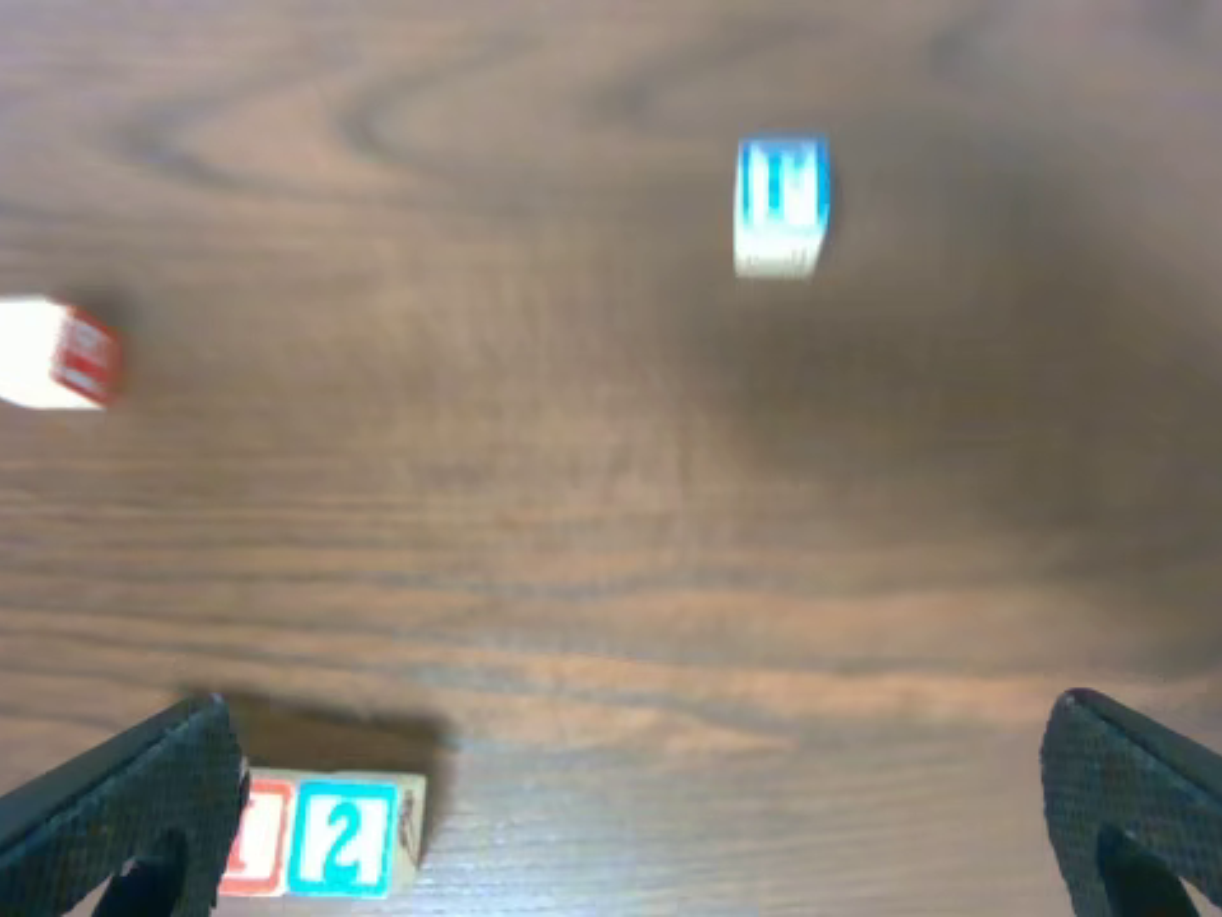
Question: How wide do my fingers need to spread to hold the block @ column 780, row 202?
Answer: approx. 3.1 centimeters

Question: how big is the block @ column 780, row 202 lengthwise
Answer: approx. 4.9 centimeters

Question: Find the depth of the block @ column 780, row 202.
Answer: approx. 28.3 centimeters

